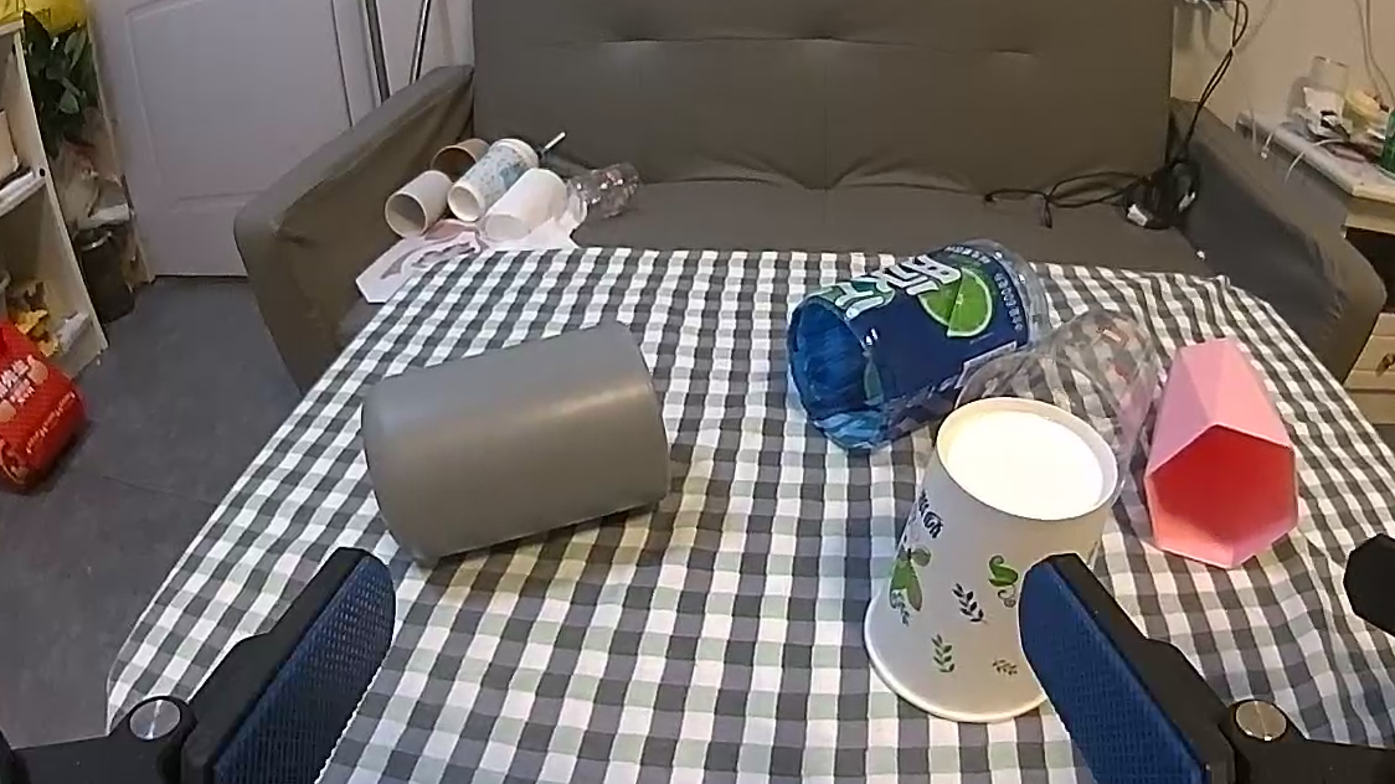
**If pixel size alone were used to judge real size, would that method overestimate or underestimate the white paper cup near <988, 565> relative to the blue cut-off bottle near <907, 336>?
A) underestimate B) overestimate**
B

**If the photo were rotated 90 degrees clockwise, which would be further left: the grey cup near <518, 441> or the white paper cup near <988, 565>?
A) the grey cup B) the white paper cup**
B

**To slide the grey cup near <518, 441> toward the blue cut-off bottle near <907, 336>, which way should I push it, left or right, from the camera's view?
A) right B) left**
A

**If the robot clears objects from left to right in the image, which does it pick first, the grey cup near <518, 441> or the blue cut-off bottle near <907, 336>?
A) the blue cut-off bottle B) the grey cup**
B

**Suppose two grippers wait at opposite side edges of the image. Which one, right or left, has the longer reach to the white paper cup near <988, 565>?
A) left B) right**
A

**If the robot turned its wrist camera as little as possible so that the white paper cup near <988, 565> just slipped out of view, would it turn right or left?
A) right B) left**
B

